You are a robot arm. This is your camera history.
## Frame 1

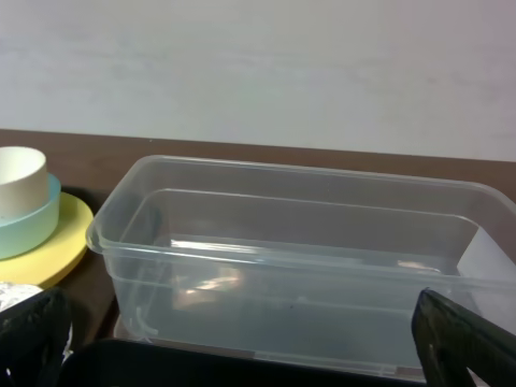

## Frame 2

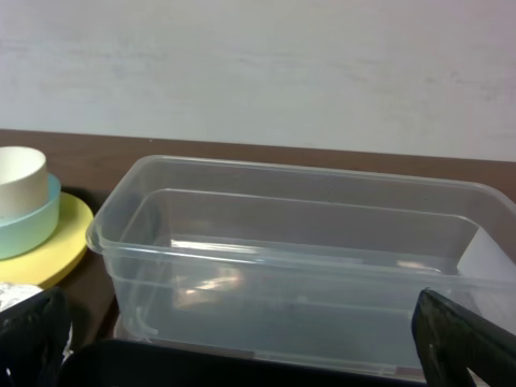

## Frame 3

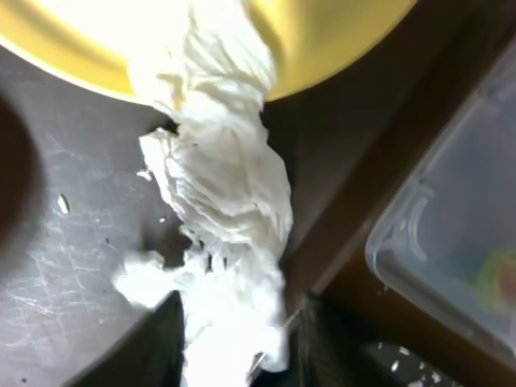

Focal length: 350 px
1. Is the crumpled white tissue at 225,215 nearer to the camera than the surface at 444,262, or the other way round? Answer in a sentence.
The crumpled white tissue at 225,215 is closer.
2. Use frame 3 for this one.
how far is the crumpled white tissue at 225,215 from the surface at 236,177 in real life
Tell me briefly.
~14 mm
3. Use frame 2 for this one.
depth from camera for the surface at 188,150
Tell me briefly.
Somewhere near 572 mm.
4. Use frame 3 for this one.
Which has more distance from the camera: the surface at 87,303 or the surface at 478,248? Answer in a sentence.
The farther one is the surface at 478,248.
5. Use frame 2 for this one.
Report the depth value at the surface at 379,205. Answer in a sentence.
Its depth is about 334 mm.
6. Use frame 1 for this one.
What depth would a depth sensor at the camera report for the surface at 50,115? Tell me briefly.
581 mm or so.
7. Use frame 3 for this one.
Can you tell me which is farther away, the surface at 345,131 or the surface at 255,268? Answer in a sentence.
The more distant is the surface at 345,131.
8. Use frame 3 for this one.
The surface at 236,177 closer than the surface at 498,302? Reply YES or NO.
YES
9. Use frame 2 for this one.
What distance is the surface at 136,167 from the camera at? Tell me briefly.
297 mm from the camera.
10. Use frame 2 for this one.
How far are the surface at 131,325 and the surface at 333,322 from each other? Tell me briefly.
roughly 152 mm
